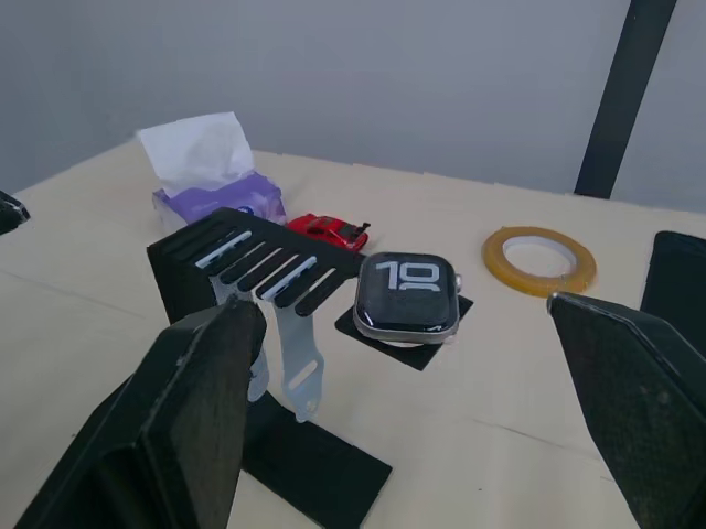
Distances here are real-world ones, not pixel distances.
Distance (point [271, 493], point [95, 327]) ... 23.8 centimetres
point [46, 277] range from camera ... 45.8 centimetres
point [335, 220] distance from point [362, 504] ... 29.8 centimetres
